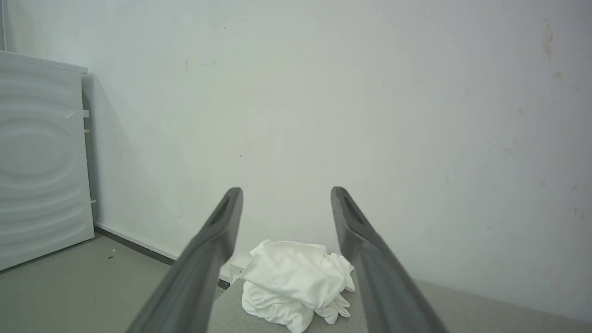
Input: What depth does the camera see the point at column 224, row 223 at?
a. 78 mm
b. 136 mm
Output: a
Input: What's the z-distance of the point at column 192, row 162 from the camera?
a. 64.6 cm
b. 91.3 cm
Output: b
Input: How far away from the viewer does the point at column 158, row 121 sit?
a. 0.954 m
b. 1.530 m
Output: a
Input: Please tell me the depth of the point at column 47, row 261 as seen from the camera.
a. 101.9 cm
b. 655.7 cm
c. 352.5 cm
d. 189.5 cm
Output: a
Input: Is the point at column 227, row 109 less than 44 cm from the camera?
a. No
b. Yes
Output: a
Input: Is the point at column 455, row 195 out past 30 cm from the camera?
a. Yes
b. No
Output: a
